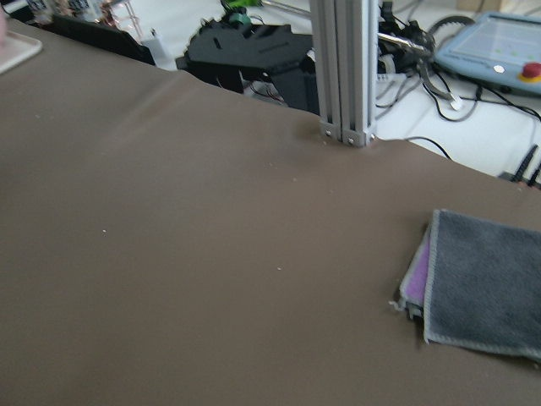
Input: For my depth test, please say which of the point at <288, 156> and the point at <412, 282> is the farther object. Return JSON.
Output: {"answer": "point at <288, 156>"}
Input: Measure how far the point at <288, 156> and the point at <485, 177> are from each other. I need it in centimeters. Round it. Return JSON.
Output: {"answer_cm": 23}
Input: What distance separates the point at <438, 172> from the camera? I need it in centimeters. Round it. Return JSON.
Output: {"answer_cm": 44}
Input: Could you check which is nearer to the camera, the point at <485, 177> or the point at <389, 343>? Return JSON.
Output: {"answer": "point at <389, 343>"}
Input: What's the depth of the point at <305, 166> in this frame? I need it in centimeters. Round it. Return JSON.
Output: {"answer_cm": 49}
